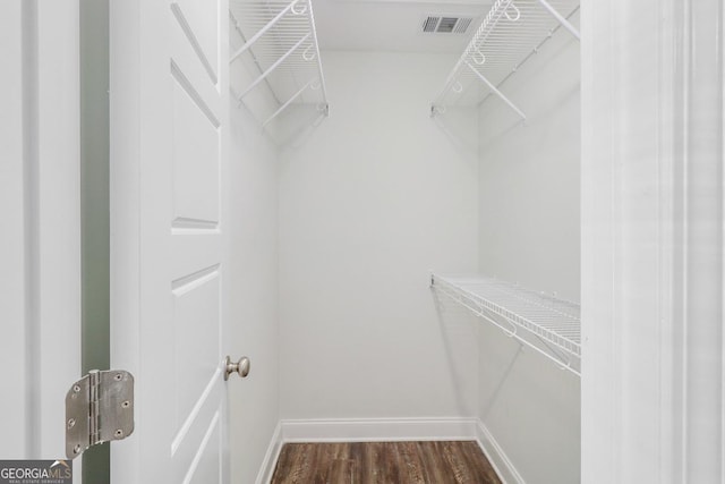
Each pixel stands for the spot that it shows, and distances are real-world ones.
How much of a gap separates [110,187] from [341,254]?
198 centimetres

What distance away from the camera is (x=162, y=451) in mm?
573

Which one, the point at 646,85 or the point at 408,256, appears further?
the point at 408,256

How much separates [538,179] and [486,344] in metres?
1.08

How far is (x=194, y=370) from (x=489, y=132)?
2.12 m

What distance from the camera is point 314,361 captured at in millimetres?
2443

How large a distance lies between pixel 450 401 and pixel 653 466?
2.22 meters

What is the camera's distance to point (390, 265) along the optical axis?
2.46 metres

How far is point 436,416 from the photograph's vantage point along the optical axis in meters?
2.44

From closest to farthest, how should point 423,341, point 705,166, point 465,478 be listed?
point 705,166 → point 465,478 → point 423,341

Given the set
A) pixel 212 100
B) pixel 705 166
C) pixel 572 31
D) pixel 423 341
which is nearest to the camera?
pixel 705 166

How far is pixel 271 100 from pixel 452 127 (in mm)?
1135

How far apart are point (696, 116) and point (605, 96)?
103mm

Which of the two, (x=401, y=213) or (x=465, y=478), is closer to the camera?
(x=465, y=478)

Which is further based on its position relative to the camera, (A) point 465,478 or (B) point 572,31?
(A) point 465,478

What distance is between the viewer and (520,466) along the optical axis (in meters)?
1.87

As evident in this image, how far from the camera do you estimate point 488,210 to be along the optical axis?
2.32 metres

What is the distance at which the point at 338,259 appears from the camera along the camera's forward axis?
2.45 metres

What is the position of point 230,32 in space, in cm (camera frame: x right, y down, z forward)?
(-50, -79, 145)

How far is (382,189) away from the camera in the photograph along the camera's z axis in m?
2.45

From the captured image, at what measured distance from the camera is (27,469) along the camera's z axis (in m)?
0.35

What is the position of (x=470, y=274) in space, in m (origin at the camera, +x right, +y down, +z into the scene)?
(0.69, 0.21, 2.44)

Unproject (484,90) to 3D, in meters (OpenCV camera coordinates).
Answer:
(0.74, -0.92, 2.32)
